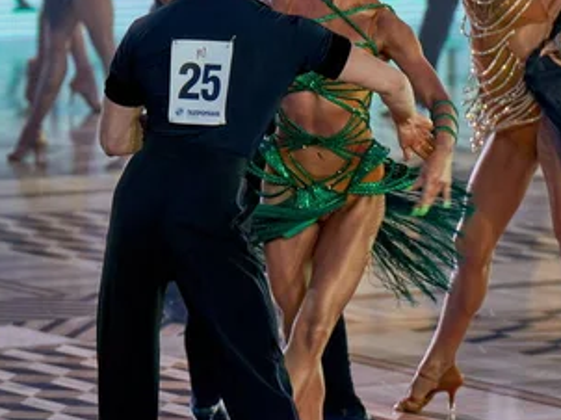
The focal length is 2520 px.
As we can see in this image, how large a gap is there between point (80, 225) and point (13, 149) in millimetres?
2980

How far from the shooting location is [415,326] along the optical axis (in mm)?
9855

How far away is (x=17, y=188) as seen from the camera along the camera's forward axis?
1355 centimetres

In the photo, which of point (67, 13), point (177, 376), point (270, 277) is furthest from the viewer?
point (67, 13)

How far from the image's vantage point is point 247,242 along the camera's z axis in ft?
20.0

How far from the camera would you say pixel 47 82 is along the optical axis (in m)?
14.6

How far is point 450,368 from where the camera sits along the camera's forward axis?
26.9 feet

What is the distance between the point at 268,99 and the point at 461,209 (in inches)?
52.1

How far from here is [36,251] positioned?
11463mm

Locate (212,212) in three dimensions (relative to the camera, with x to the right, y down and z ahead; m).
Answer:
(-0.16, 0.01, 6.01)

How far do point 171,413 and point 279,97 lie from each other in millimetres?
2469

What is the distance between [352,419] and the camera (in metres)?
7.63

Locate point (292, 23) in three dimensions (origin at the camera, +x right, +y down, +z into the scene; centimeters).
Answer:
(3, -45, 606)

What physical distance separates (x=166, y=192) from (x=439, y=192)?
822mm

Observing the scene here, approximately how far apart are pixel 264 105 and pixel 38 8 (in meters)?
16.0

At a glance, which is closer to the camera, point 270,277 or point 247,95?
point 247,95

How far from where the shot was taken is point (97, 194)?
1324cm

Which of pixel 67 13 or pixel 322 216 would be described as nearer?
pixel 322 216

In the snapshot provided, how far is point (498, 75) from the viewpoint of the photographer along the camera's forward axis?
26.3ft

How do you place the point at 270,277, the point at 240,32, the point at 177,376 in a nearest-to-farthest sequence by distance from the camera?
the point at 240,32, the point at 270,277, the point at 177,376

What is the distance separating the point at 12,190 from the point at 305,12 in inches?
262

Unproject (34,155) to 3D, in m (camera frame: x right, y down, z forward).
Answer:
(-1.44, -0.32, 14.81)

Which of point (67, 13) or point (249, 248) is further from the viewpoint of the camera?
point (67, 13)
